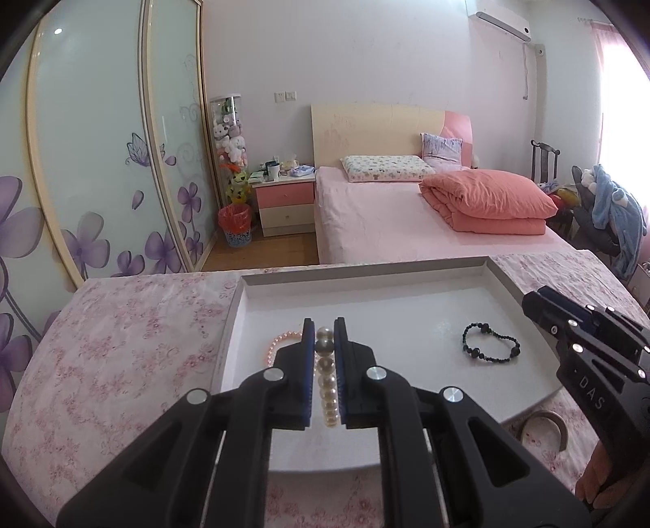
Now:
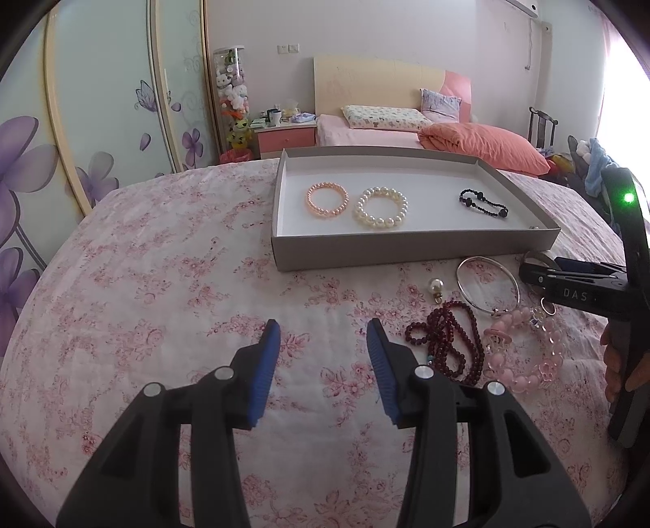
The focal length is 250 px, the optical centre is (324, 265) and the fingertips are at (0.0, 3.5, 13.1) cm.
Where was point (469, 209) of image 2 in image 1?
[474, 363]
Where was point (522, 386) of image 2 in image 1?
out of view
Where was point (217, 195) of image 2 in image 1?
[172, 332]
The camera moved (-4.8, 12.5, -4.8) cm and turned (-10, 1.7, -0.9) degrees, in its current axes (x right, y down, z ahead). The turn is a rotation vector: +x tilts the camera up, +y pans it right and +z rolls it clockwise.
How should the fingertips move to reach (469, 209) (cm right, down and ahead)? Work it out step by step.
In image 1: (474, 363)
Lens distortion: too large to triangulate
Depth by eye ~ 27.3 cm
Right of the camera ~ 18.4 cm
Down from the camera ~ -7.0 cm
From the fingertips = (right, down, depth) - fingertips = (18.4, -7.0, 27.3) - (0.0, 3.5, 13.1) = (18.4, -10.5, 14.2) cm
Between the fingers? no
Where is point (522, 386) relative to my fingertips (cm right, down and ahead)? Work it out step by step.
In image 1: out of view, so can't triangulate
Depth by eye ~ 11.2 cm
Right of the camera ~ 13.3 cm
Down from the camera ~ 8.1 cm
From the fingertips = (right, down, depth) - fingertips = (13.3, 8.1, 11.2) - (0.0, 3.5, 13.1) = (13.3, 4.6, -1.9) cm
Between the fingers? no
